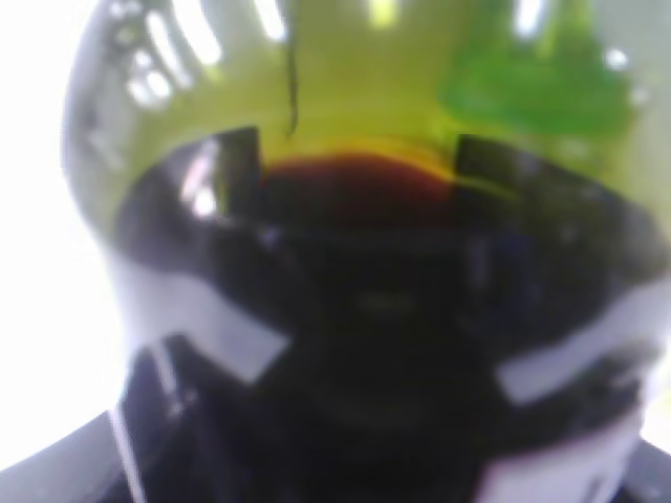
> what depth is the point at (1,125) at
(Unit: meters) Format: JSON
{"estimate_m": 0.331}
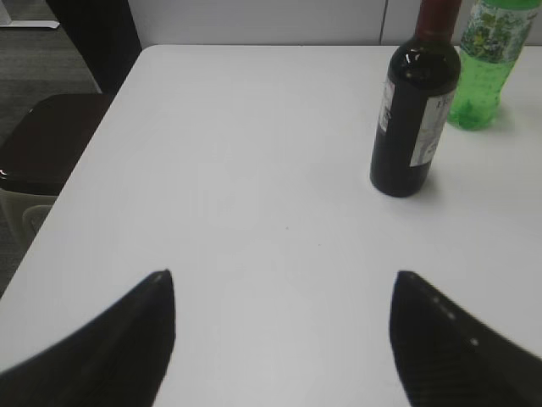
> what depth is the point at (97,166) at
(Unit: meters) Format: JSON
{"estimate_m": 0.481}
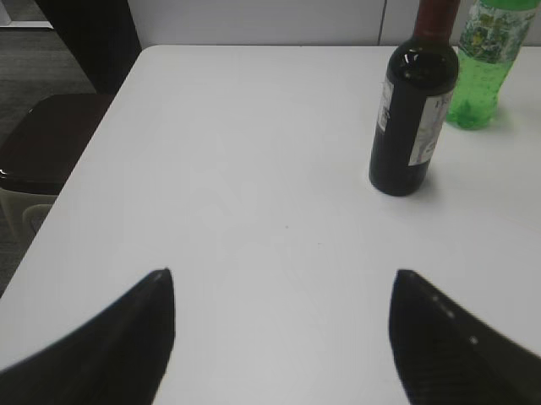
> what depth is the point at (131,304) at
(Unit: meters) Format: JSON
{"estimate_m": 0.095}
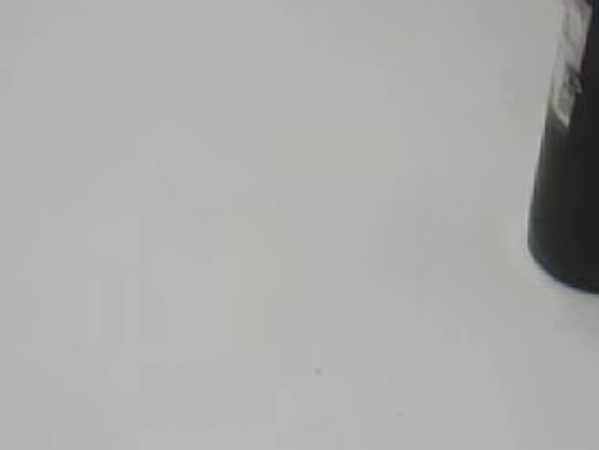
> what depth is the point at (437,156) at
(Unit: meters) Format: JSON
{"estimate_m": 0.496}
